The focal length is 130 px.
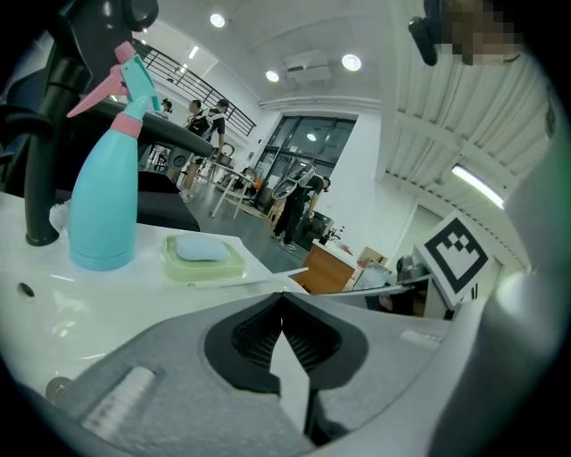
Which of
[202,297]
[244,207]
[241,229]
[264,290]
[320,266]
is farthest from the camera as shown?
[244,207]

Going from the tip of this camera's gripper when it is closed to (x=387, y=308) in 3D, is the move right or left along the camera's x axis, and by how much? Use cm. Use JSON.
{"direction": "right", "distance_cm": 9.7}

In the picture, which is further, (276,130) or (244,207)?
(276,130)

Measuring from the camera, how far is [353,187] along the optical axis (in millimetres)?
3231

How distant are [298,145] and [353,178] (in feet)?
8.385

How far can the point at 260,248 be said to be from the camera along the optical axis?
1.741 metres

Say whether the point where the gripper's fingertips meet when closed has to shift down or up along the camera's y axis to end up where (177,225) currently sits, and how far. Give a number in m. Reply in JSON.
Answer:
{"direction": "up", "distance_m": 0.057}

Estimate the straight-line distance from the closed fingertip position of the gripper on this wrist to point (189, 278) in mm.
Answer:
131

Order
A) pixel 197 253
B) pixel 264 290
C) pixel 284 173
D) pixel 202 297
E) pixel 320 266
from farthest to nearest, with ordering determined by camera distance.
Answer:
pixel 284 173 → pixel 320 266 → pixel 264 290 → pixel 197 253 → pixel 202 297

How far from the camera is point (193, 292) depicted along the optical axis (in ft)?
0.440

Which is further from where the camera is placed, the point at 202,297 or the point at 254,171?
the point at 254,171

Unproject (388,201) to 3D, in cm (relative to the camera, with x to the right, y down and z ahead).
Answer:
(258.3, -62.5, 276.7)

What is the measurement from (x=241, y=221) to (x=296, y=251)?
1156mm

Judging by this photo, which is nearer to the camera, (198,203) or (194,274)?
(194,274)

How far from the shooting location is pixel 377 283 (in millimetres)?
2301

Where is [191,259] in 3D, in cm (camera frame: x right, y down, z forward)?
(-12.6, 4.5, 16.4)

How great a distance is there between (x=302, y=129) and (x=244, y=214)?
4.149m

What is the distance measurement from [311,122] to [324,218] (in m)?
4.142

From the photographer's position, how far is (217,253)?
0.204 metres

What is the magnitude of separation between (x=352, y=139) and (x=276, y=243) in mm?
3708

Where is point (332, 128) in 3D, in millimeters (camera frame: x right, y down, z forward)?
(1732, -3410, 3933)

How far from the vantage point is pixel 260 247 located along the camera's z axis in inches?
69.91

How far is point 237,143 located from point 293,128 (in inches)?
98.14

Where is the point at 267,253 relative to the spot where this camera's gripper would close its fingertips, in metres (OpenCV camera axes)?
(-0.206, 0.285, 1.602)

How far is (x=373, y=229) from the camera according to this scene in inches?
114.34

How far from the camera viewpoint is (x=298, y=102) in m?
4.078

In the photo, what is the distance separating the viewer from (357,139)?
3220mm
